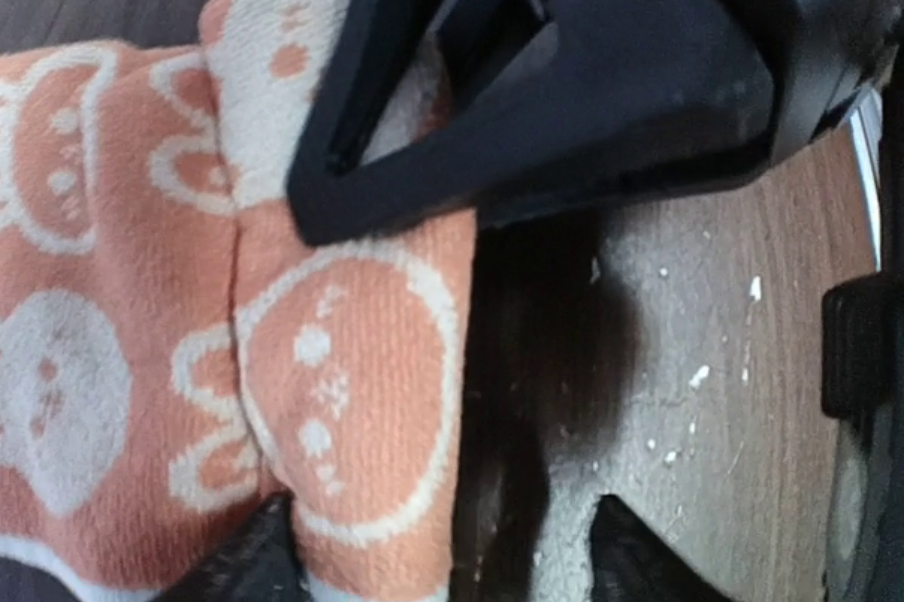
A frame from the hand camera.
What planar nudge makes the fingers point straight at the orange towel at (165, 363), in inches? Leave out the unit. Positive means left and up.
+2.1, +1.4
Depth reading at the orange towel, in inches? Leave out the unit.
3.3
